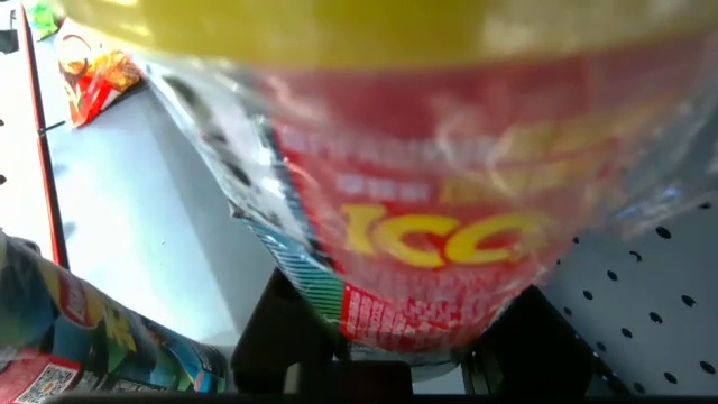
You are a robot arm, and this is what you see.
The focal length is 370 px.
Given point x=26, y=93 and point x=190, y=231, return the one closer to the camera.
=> Point x=190, y=231
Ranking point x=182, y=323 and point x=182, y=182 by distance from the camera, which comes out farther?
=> Point x=182, y=182
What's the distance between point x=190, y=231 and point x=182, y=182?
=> About 0.070 metres
